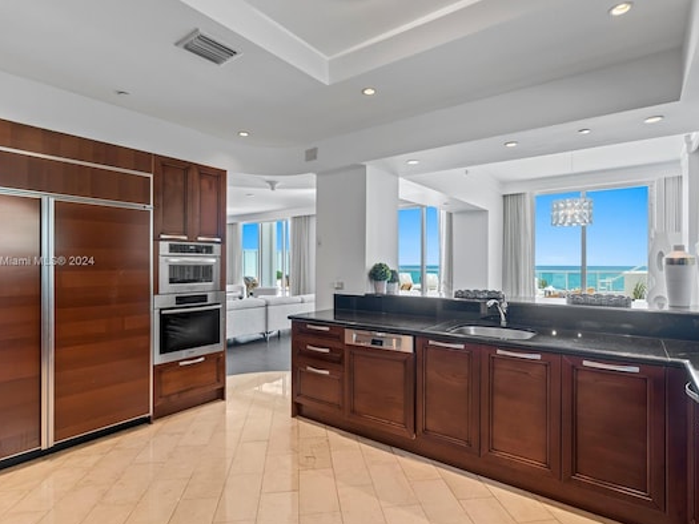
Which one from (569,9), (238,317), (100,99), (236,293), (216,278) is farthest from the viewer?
(236,293)

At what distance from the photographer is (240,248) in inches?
458

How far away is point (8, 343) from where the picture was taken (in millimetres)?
2618

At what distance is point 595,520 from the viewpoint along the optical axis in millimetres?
2137

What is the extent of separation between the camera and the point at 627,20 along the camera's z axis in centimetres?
208

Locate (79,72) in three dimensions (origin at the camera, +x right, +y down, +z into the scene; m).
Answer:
(-1.93, -1.35, 2.79)

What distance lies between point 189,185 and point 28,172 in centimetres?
125

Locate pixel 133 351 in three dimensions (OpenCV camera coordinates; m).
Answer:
(-1.83, 0.76, 3.31)

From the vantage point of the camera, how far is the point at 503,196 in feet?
25.6

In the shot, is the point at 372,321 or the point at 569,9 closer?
the point at 569,9

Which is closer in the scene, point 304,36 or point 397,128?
point 304,36

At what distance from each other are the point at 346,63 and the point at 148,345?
9.30 ft

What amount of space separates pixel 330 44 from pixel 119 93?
1.79m

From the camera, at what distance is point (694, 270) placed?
8.45 ft

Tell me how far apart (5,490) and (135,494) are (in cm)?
83

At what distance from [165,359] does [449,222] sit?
5970mm

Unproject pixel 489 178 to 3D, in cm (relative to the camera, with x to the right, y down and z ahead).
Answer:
(249, -148, 697)

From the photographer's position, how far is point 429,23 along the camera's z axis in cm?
239

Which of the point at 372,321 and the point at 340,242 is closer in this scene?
the point at 372,321

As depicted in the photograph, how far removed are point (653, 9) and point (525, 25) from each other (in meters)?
0.61

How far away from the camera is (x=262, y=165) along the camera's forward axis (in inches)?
183

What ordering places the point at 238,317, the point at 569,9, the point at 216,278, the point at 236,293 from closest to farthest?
the point at 569,9, the point at 216,278, the point at 238,317, the point at 236,293

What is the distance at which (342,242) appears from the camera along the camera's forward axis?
13.9ft
